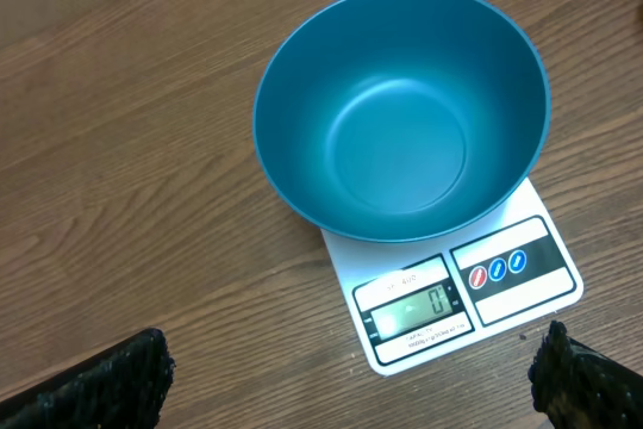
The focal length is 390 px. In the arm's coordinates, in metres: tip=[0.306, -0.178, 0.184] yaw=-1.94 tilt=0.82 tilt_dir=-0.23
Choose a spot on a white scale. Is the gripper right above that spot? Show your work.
White scale: at (442, 291)
Spot straight below the gripper: (394, 356)
Offset right in the image ~ 0.034 m
Offset up in the image ~ 0.042 m
Image right, in the arm's axes = (cos(yaw), sin(yaw)) = (cos(-1.94), sin(-1.94)) = (-0.361, -0.933)
Image up, in the arm's axes = (-sin(yaw), cos(yaw)) = (0.933, -0.361)
Move = offset right * image right + offset up * image up = 0.034 * (-0.361, -0.933) + 0.042 * (0.933, -0.361) = (0.027, -0.047) m
Goal = tip + move = (0.306, -0.178) + (0.027, -0.047) = (0.333, -0.225) m
Distance to move = sqrt(0.027**2 + (-0.047)**2) = 0.054 m
Lined up (within 0.02 m)? 0.054 >= 0.02, so no
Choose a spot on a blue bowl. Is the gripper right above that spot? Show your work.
Blue bowl: at (404, 99)
Spot straight below the gripper: (394, 356)
Offset right in the image ~ 0.013 m
Offset up in the image ~ 0.181 m
Image right, in the arm's axes = (cos(yaw), sin(yaw)) = (cos(-1.94), sin(-1.94)) = (-0.361, -0.933)
Image up, in the arm's axes = (-sin(yaw), cos(yaw)) = (0.933, -0.361)
Move = offset right * image right + offset up * image up = 0.013 * (-0.361, -0.933) + 0.181 * (0.933, -0.361) = (0.164, -0.077) m
Goal = tip + move = (0.306, -0.178) + (0.164, -0.077) = (0.470, -0.255) m
Distance to move = sqrt(0.164**2 + (-0.077)**2) = 0.181 m
Lined up (within 0.02 m)? 0.181 >= 0.02, so no
